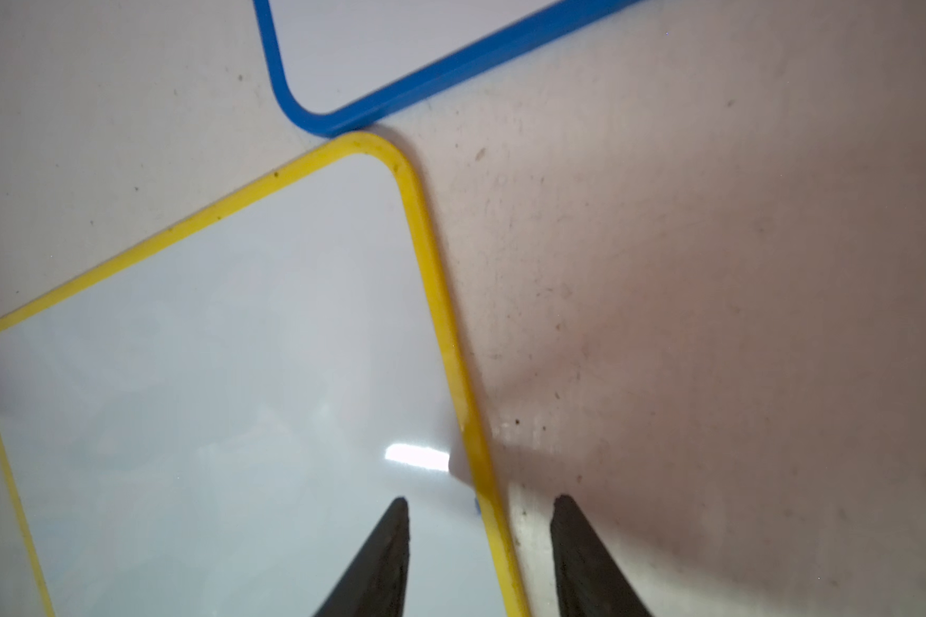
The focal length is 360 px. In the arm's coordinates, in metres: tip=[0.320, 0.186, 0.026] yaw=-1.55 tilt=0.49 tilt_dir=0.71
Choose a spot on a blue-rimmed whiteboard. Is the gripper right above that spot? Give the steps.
Blue-rimmed whiteboard: pixel (360, 55)
Going straight down, the gripper lands at: (508, 477)
Offset right in the image ~ -0.047 m
Offset up in the image ~ 0.123 m
Image right, in the arm's axes = (cos(yaw), sin(yaw)) = (cos(-1.55), sin(-1.55)) = (0.021, -1.000)
Image up, in the arm's axes = (-sin(yaw), cos(yaw)) = (1.000, 0.021)
Move = offset right * image right + offset up * image up = -0.047 * (0.021, -1.000) + 0.123 * (1.000, 0.021) = (0.122, 0.050) m
Goal = tip + move = (0.320, 0.186) + (0.122, 0.050) = (0.442, 0.236) m
Distance to move = sqrt(0.122**2 + 0.050**2) = 0.132 m
Lined up (within 0.02 m)? 0.132 >= 0.02, so no
